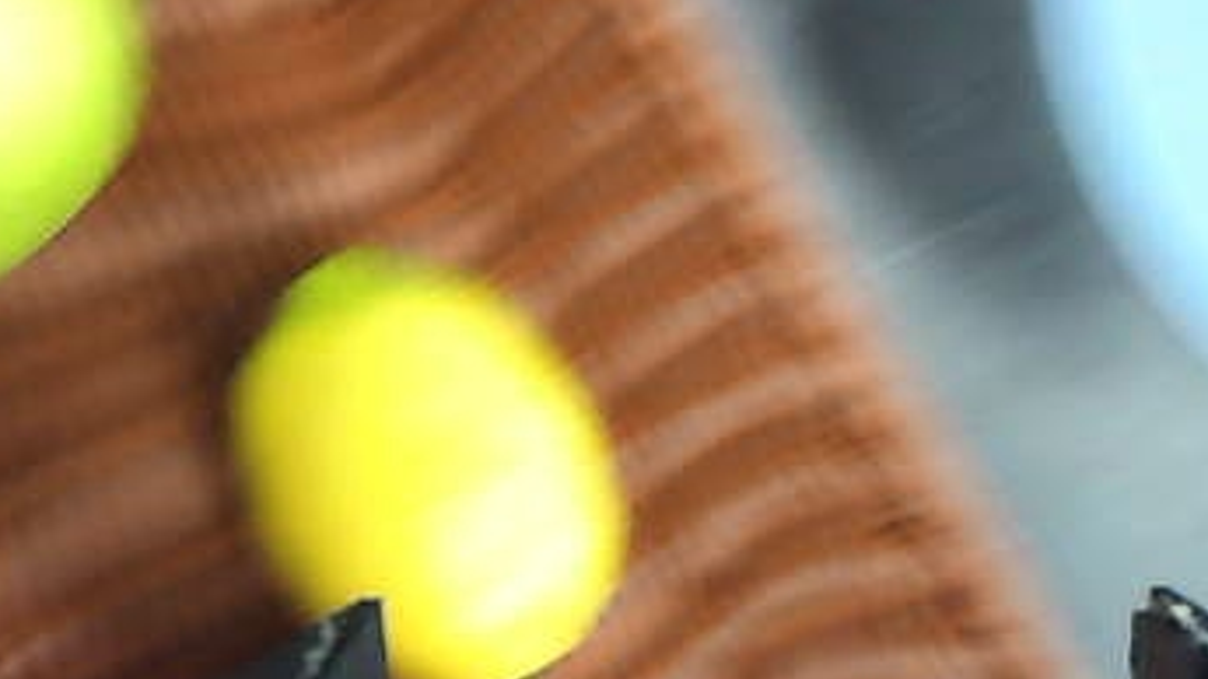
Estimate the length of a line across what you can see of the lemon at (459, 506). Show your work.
Actual size ≈ 7.6 cm
Opposite edges: (272, 319), (584, 631)
Size in pixels = √((584 - 272)² + (631 - 319)²) = 441 px
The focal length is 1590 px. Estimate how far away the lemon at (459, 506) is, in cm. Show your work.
Depth = focal length · actual size / size in pixels = 1590 · 7.6 / 441 = 27.4 cm
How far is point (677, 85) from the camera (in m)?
0.32
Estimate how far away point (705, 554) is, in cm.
33.3
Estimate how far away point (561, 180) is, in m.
0.33
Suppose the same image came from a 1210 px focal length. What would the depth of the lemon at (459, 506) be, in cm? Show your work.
Depth = focal length · actual size / size in pixels = 1210 · 7.6 / 441 = 20.9 cm
